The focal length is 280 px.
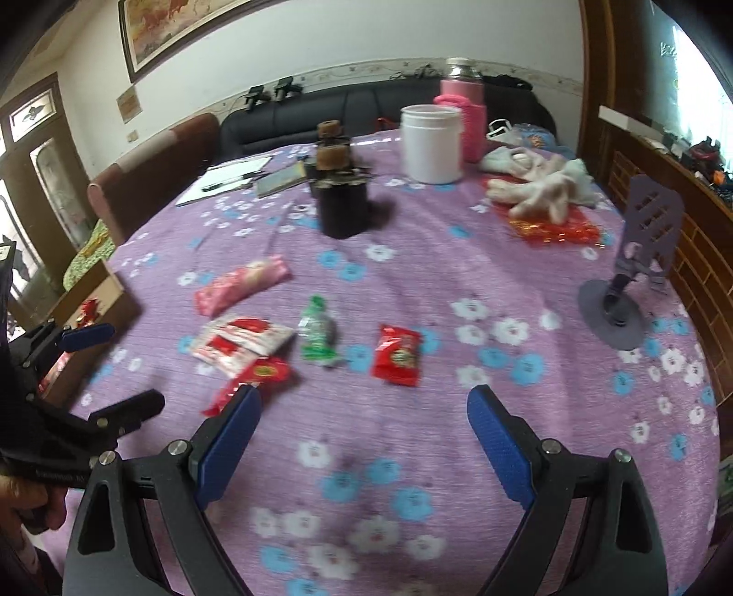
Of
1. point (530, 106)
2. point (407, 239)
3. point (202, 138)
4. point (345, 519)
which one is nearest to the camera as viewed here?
point (345, 519)

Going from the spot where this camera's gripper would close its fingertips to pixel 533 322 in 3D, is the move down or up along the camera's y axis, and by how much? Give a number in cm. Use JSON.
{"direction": "up", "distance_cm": 2.6}

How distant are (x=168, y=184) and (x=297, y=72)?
974mm

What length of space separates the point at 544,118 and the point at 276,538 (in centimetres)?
166.0

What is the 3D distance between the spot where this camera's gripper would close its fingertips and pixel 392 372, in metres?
0.046

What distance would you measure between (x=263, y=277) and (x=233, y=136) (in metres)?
1.563

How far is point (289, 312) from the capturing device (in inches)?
9.20

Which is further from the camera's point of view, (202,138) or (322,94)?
(202,138)

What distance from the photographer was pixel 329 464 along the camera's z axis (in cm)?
14.8

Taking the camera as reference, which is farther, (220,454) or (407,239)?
(407,239)

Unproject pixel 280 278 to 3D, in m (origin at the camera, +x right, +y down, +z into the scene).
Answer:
(-0.080, -0.029, 0.257)

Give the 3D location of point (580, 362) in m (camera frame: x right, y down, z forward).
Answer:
(0.160, 0.040, 0.161)

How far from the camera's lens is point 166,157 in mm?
1097

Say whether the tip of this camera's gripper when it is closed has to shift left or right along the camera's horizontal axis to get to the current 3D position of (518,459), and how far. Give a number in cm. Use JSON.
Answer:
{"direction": "right", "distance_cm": 4.4}

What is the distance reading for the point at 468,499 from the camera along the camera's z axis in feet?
0.401

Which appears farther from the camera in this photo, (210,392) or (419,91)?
(419,91)

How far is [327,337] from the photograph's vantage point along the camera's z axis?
7.88 inches

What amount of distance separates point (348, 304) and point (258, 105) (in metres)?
1.673

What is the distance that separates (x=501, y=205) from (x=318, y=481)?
340 mm

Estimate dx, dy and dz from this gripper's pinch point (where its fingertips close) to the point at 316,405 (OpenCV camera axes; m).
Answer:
(-0.033, 0.027, 0.045)

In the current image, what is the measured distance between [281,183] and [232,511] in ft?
1.491

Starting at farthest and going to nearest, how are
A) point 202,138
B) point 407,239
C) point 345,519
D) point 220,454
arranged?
point 202,138 → point 407,239 → point 345,519 → point 220,454

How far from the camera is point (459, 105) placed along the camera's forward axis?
0.327 m

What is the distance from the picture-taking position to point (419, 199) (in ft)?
1.021

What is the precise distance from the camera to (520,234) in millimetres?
248

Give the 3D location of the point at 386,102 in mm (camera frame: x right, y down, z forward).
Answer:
(105, -994, 1088)

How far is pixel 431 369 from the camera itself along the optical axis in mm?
181
